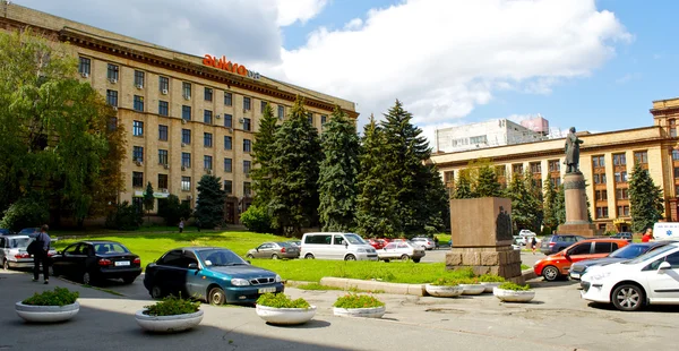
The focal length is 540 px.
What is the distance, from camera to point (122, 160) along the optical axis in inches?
2130

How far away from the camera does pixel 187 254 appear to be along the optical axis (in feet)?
44.8

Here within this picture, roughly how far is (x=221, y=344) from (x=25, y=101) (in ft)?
131

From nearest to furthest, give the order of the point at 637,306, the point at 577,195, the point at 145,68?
the point at 637,306 → the point at 577,195 → the point at 145,68

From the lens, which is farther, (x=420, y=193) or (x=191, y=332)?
(x=420, y=193)

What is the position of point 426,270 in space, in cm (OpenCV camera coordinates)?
(296, 324, 1834)

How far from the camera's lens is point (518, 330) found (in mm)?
9516

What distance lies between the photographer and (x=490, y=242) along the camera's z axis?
54.2 feet

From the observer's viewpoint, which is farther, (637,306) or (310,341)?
(637,306)

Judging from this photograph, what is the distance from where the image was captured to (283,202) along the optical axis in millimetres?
54531

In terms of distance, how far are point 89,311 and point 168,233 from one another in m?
38.1

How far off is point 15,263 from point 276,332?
1808 cm

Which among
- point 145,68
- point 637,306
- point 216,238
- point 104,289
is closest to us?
point 637,306

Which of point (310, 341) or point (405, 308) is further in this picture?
point (405, 308)

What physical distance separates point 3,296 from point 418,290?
35.7 ft

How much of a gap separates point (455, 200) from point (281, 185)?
38.3m

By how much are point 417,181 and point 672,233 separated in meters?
24.6

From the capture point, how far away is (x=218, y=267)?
42.5 feet

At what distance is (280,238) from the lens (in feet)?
174

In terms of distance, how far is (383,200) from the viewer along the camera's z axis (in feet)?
160

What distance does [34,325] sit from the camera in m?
9.07

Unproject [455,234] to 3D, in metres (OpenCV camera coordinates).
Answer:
(3.71, 1.90, 17.16)

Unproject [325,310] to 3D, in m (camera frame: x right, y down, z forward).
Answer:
(-0.31, 2.99, 11.86)
